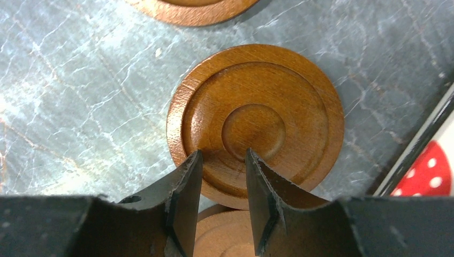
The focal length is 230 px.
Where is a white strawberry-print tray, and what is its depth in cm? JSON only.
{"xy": [423, 155], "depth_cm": 15.0}
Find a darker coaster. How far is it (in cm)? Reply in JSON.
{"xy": [256, 122], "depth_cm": 14.5}
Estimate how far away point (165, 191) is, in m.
0.081
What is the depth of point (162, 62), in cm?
14.3
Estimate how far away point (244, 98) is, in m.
0.139
